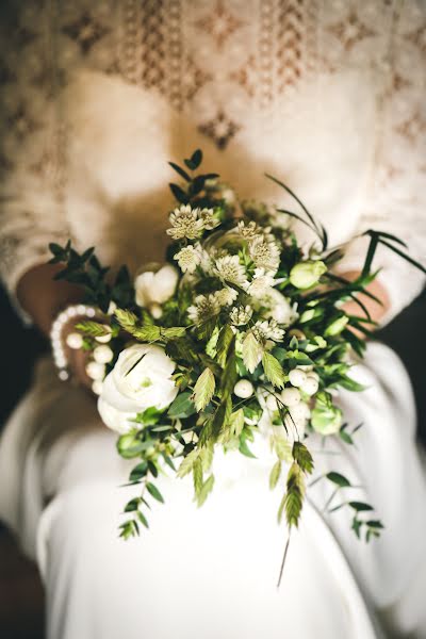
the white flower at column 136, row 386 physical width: 2.3 in
